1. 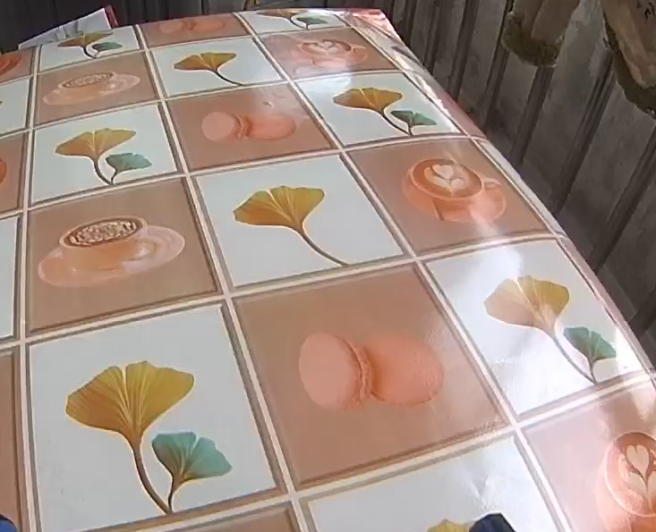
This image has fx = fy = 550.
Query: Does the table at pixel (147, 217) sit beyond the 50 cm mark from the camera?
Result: No.
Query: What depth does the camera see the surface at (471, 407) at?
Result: 21.9 cm.
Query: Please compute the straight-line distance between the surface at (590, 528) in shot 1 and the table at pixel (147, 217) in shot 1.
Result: 25.8 cm.
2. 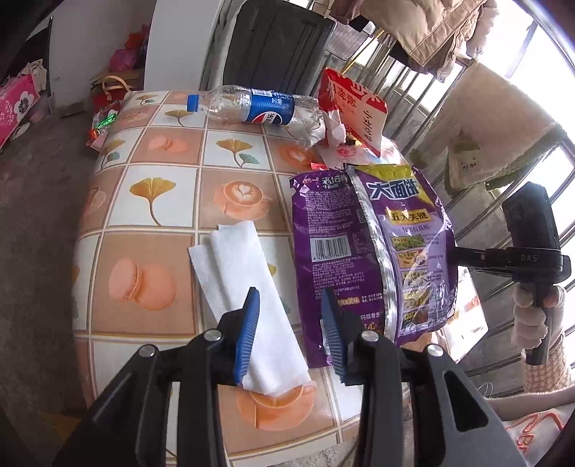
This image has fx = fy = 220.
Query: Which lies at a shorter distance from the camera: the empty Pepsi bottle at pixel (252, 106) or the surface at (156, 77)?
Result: The empty Pepsi bottle at pixel (252, 106).
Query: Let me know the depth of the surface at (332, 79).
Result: 28.3 cm.
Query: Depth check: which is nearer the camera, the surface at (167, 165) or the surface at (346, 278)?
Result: The surface at (346, 278).
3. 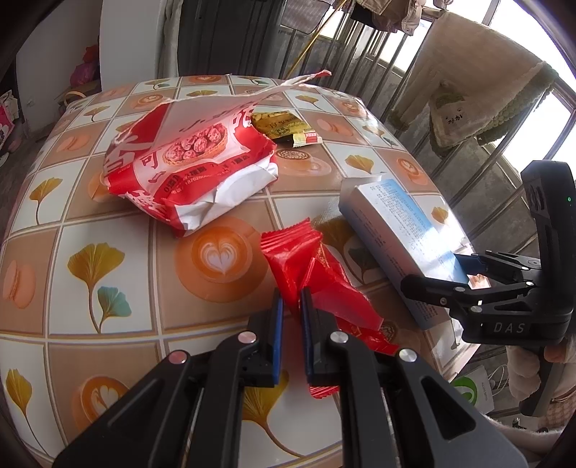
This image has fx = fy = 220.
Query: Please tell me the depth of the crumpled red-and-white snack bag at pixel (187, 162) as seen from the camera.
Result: 18.2 cm.
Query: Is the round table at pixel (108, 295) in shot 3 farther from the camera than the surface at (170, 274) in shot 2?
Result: No.
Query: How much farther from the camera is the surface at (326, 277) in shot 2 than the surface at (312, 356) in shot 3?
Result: 11.7 cm.
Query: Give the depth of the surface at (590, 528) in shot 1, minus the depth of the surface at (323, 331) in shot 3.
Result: 10.2 cm.
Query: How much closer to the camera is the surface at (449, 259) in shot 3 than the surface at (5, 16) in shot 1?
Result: 74.8 cm.
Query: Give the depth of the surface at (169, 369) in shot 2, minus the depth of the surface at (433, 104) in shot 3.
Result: -50.9 cm.
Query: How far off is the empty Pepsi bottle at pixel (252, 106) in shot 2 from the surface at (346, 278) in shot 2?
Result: 28.9 cm.
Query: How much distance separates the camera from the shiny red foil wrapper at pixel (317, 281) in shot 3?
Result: 11.7 cm.
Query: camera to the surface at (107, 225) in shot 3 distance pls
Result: 13.2 cm.
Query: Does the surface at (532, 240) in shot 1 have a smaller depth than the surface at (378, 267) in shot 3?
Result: No.
